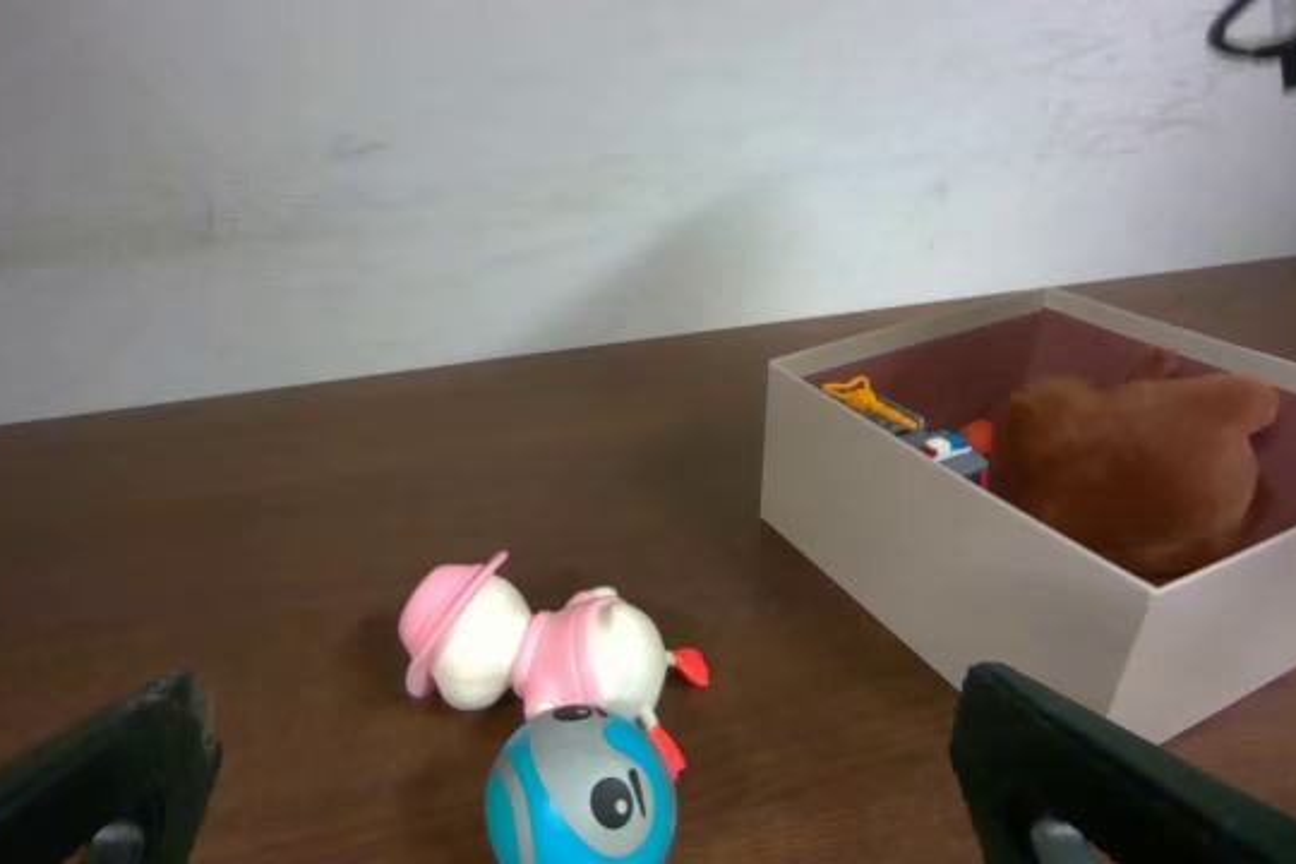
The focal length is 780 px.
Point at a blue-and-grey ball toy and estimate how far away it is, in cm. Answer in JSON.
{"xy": [579, 783], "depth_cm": 22.0}
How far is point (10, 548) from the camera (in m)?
0.443
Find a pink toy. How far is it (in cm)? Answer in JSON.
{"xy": [579, 656], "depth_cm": 28.4}
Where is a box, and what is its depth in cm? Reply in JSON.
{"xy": [985, 589], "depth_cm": 28.5}
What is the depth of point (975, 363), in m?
0.419
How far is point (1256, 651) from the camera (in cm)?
27.8
